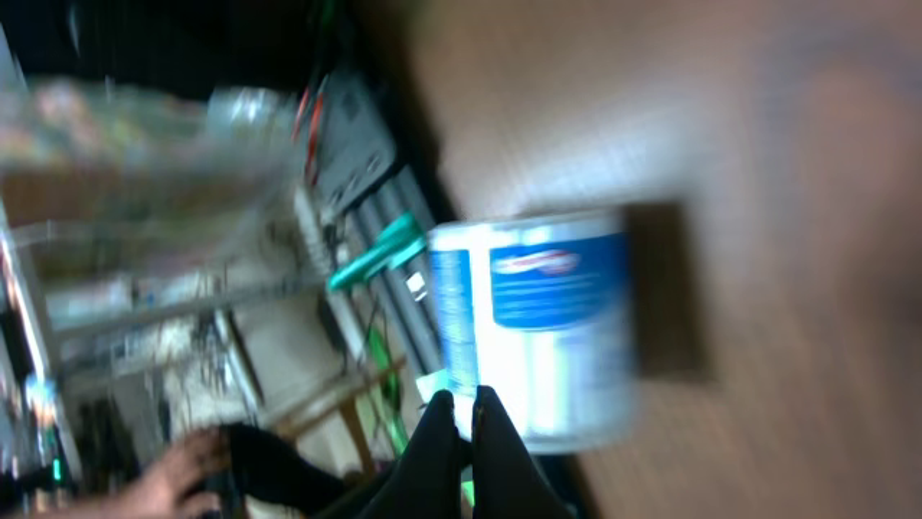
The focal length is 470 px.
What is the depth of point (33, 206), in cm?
114.1
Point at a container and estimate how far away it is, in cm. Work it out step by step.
Position in the image: (529, 274)
Opposite edges: (525, 220), (546, 451)
Size in the image = √((546 - 525)² + (451 - 220)²) = 232 px
Actual size ≈ 8.3 cm
Depth = focal length · actual size / size in the image = 470 · 8.3 / 232 = 16.8 cm
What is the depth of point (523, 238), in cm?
16.3
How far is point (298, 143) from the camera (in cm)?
28.4
